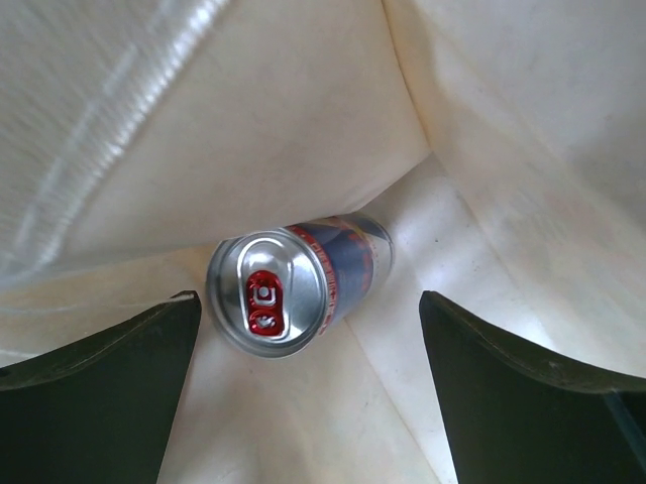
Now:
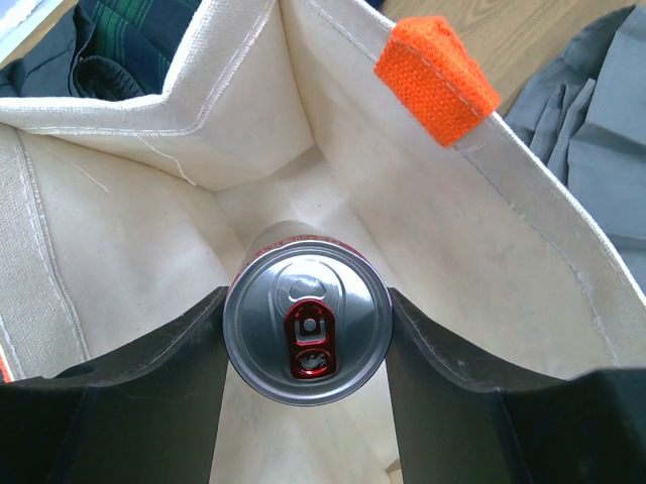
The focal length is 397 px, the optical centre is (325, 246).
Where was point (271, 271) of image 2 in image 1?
moved
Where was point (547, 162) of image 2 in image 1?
out of view
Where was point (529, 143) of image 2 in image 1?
out of view
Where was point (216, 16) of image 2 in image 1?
out of view
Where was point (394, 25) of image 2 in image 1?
out of view
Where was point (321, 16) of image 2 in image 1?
out of view
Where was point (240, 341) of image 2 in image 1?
moved
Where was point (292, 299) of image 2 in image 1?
moved
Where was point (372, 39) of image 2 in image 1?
out of view
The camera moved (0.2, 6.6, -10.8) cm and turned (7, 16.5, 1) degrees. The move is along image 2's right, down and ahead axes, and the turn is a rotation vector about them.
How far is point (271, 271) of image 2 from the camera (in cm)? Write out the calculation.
In image 1: it moved, so can't triangulate
Depth by eye ≈ 11.9 cm
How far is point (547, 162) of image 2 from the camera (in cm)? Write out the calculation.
In image 1: out of view, so can't triangulate
Depth by eye ≈ 31.3 cm
